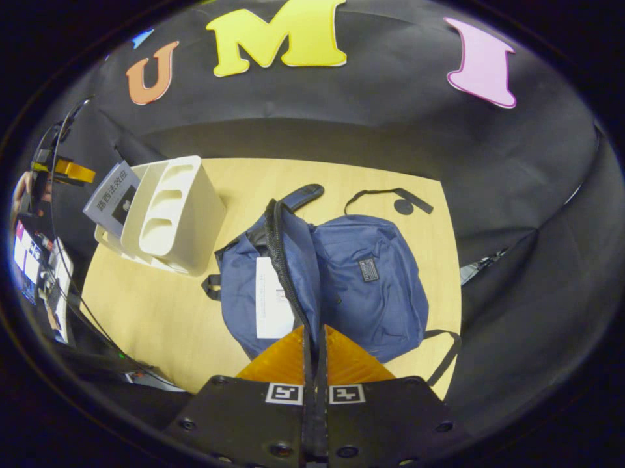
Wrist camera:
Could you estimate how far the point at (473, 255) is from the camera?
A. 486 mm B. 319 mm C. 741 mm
C.

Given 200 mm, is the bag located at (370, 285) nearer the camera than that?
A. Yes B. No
B.

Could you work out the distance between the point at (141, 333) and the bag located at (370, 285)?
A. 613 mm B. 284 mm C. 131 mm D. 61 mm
A.

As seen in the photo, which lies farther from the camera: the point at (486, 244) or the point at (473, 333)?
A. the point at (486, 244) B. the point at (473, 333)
A.

